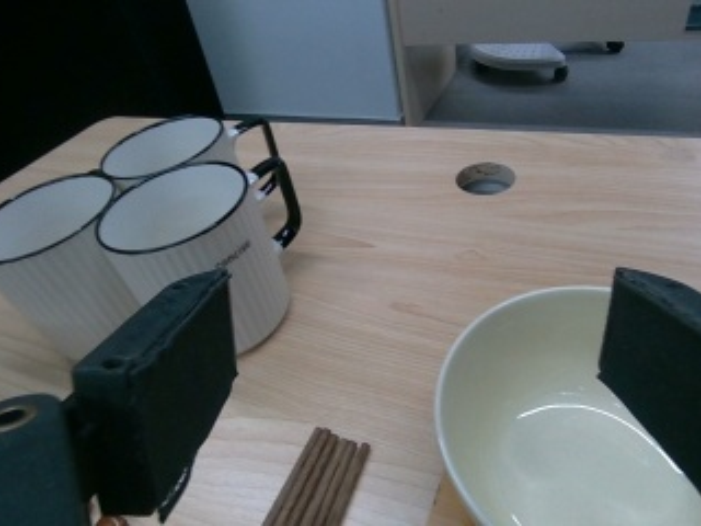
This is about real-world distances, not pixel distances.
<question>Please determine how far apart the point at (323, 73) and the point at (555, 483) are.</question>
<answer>Approx. 1630 mm.</answer>
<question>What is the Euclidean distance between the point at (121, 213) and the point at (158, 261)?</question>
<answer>Approx. 64 mm.</answer>
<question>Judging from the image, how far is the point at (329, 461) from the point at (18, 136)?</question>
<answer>Approx. 1509 mm.</answer>
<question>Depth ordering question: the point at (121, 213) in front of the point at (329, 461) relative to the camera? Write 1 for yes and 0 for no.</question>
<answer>0</answer>
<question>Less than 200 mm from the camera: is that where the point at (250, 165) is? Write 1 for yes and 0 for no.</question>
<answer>0</answer>
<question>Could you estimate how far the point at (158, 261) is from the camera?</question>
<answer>Approx. 243 mm.</answer>
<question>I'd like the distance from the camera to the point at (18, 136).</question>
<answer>Approx. 1360 mm.</answer>
